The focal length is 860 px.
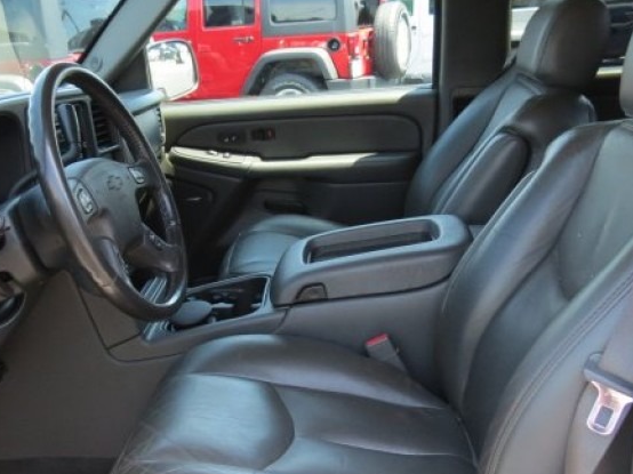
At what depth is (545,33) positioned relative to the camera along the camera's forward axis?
2.57 meters

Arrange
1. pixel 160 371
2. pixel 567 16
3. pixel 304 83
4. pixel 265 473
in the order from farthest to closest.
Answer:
pixel 304 83
pixel 567 16
pixel 160 371
pixel 265 473

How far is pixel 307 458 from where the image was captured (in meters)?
1.46

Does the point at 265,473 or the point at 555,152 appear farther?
the point at 555,152

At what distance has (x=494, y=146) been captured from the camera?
2.62m

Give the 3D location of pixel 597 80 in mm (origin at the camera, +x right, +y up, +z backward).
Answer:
(1014, 567, -3262)

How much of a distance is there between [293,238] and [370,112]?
0.79 meters

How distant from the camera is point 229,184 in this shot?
11.3ft

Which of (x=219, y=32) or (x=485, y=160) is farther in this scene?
(x=219, y=32)

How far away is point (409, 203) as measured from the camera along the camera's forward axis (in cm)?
319

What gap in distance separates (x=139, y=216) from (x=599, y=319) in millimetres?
1026

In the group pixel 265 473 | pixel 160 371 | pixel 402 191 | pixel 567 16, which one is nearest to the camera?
pixel 265 473

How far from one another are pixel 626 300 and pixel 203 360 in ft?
3.09

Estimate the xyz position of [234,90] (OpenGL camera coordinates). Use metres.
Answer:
(-0.59, 1.05, -6.19)

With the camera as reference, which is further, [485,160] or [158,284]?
[485,160]

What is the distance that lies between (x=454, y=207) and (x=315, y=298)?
0.70 meters

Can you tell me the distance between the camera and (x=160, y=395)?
1.64m

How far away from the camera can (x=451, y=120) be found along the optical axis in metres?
3.47

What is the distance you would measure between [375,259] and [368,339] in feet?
0.65

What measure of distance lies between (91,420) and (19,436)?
19 centimetres

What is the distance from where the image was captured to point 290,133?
11.6 feet

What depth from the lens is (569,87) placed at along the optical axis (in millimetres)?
2595

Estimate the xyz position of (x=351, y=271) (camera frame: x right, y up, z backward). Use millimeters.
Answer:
(83, -85, -2116)
